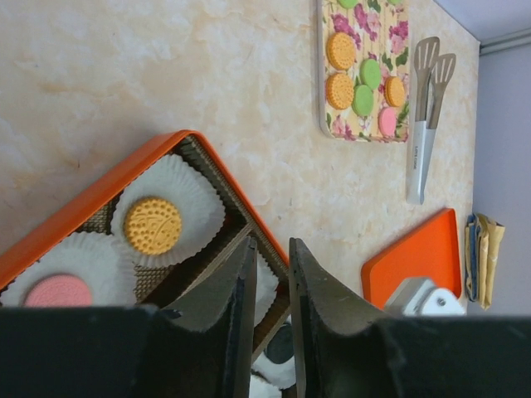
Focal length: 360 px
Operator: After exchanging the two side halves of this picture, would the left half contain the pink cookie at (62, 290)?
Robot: no
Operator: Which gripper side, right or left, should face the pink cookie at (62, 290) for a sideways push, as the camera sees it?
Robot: left
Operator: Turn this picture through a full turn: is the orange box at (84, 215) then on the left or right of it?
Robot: left
